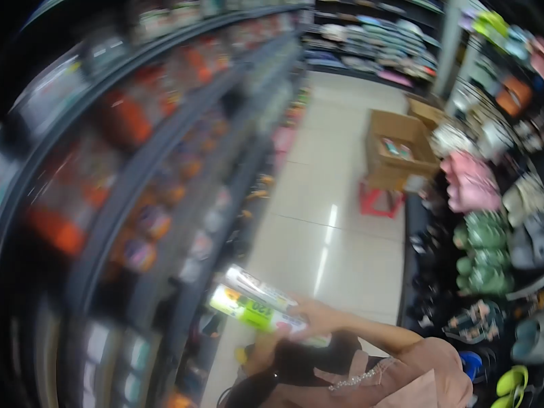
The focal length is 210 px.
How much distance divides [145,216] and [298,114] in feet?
6.038

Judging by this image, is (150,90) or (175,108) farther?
(175,108)

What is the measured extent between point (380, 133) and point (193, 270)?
144.8 centimetres

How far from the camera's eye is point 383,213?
152.2cm

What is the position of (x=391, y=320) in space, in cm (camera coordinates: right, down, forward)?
(81.3, 79.5, 110.3)

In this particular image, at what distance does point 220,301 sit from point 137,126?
0.523 metres

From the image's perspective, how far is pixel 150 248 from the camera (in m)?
0.627

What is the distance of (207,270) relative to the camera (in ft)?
3.355

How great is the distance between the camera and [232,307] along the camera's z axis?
0.351m

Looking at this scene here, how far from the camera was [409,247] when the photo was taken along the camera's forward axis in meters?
1.260

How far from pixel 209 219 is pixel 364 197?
1.228 metres

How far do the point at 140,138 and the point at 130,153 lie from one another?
5.6 cm

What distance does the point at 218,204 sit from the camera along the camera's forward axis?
1054 mm

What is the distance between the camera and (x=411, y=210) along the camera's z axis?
1.443 metres

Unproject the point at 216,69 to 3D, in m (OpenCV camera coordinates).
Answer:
(-0.231, -0.543, 0.700)

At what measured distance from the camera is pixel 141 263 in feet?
1.929

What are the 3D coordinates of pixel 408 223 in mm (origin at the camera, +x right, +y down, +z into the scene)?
(1086, 149, 1414)

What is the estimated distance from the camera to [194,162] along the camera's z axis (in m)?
0.803

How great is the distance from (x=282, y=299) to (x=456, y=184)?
1.204 m
